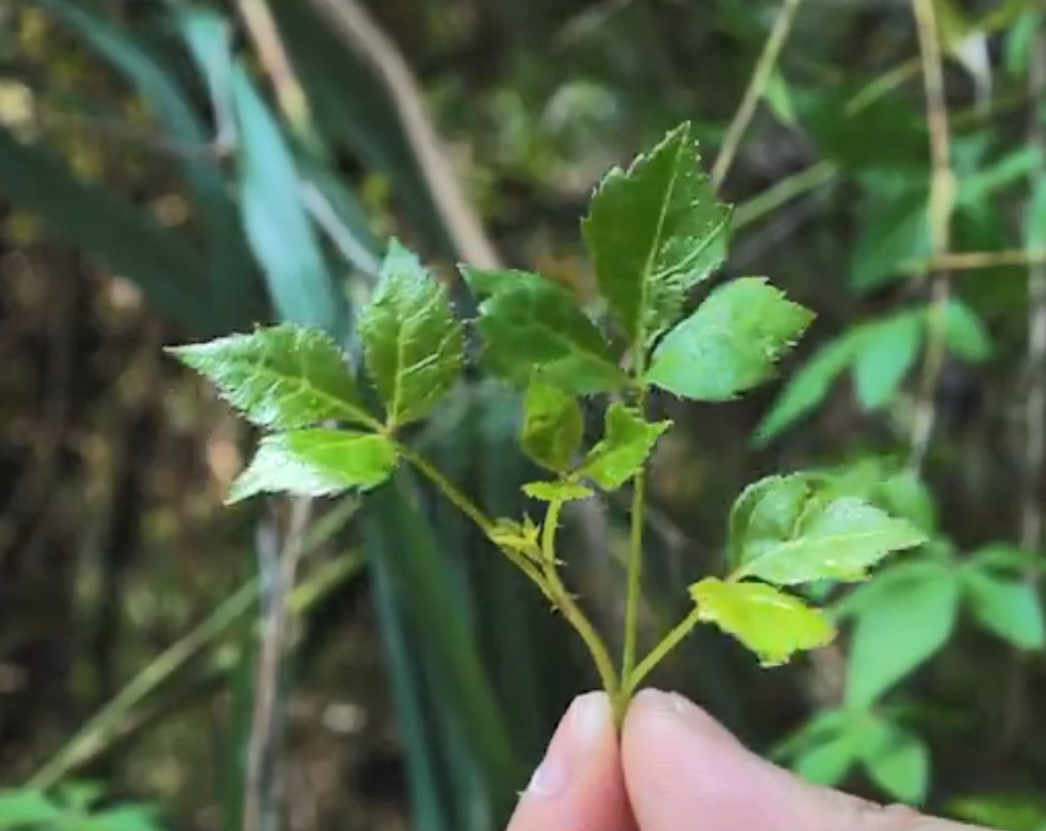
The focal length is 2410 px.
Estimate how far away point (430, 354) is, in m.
0.31
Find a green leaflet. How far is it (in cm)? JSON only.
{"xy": [656, 236], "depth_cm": 31.0}
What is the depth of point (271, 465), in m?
0.30
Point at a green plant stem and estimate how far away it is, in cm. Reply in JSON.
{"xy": [634, 561], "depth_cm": 29.8}
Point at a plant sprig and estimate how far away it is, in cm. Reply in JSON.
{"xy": [562, 369], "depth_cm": 32.7}
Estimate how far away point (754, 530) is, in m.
0.31
